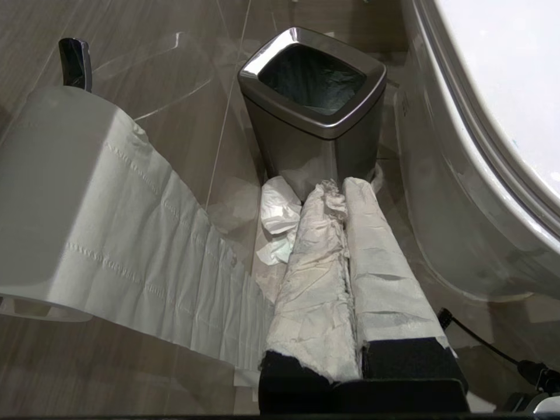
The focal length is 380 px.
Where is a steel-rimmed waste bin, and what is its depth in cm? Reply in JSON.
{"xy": [312, 117], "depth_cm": 58.7}
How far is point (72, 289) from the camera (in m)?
0.16
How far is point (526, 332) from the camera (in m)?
0.67
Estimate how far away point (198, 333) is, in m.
0.28
